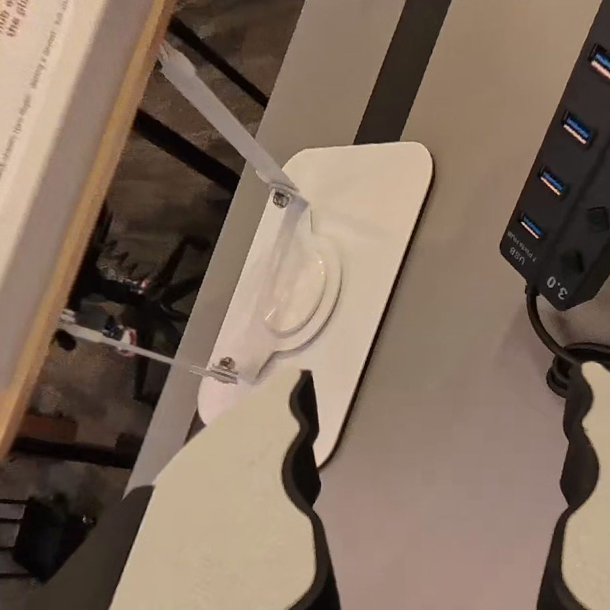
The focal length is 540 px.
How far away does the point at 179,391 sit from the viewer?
0.49 metres

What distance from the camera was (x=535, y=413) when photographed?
23.8cm

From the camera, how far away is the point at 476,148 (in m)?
0.33

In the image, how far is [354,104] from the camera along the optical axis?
44.6 centimetres

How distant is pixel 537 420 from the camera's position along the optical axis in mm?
236

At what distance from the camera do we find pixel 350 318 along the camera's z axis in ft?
1.17

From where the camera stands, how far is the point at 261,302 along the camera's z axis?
426 mm

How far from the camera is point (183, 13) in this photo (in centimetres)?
338.0

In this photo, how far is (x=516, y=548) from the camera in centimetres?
21.9
